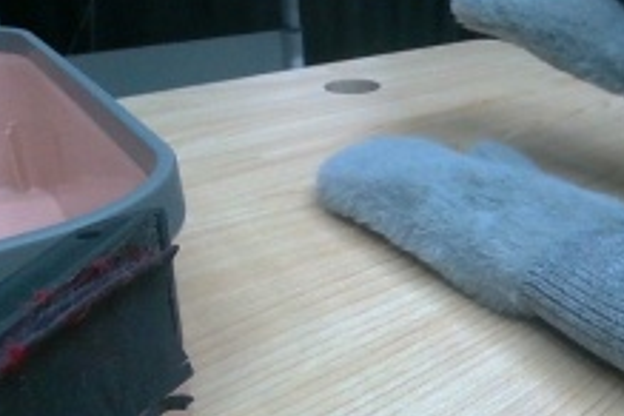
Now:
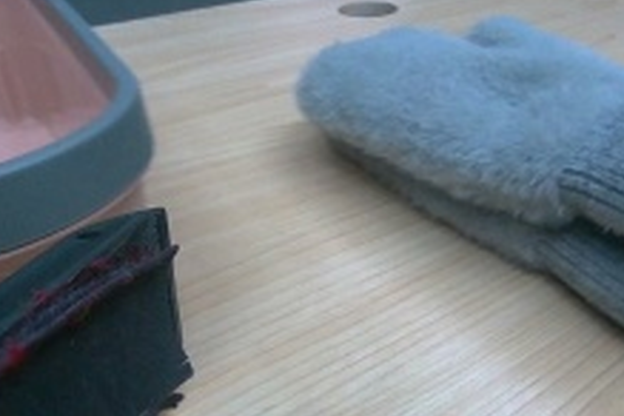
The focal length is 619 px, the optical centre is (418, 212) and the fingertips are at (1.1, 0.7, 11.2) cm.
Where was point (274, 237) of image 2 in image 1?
[276, 296]
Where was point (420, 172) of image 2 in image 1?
[413, 249]
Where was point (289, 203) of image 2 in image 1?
[288, 265]
